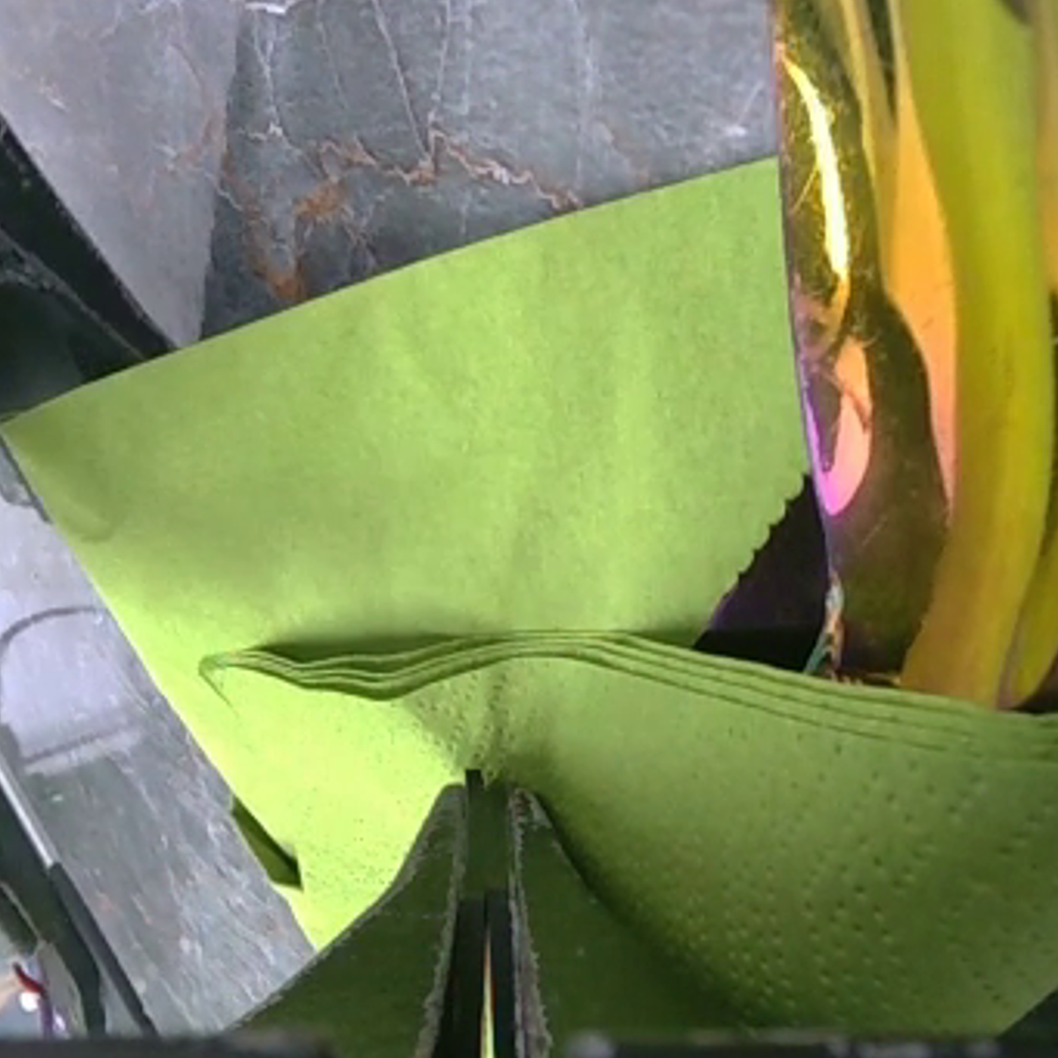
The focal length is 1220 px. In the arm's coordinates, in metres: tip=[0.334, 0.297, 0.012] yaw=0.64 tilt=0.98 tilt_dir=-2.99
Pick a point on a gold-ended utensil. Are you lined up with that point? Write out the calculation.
Gold-ended utensil: at (969, 302)
Spot straight below the gripper: (517, 807)
Error right in the image ≈ 0.060 m
Error up in the image ≈ 0.072 m
Image right, in the arm's axes = (cos(yaw), sin(yaw)) = (cos(0.64), sin(0.64)) = (0.802, 0.597)
Image up, in the arm's axes = (-sin(yaw), cos(yaw)) = (-0.597, 0.802)
Move = error right · image right + error up · image up = 0.060 · (0.802, 0.597) + 0.072 · (-0.597, 0.802) = (0.005, 0.094) m
Goal = tip + move = (0.334, 0.297) + (0.005, 0.094) = (0.339, 0.391) m
Distance to move = √(0.005² + 0.094²) = 0.094 m
Lined up (within 0.02 m)? 0.094 ≥ 0.02, so no
